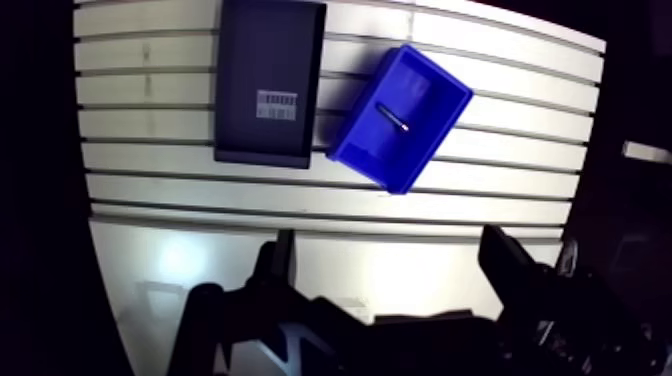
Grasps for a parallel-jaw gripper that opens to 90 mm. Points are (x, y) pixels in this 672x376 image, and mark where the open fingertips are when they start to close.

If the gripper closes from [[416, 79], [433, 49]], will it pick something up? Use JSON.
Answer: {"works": true}

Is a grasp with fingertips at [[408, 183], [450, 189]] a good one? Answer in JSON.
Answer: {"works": false, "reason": "finger_hits_object"}

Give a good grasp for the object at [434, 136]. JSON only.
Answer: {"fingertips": [[363, 68], [391, 90]]}

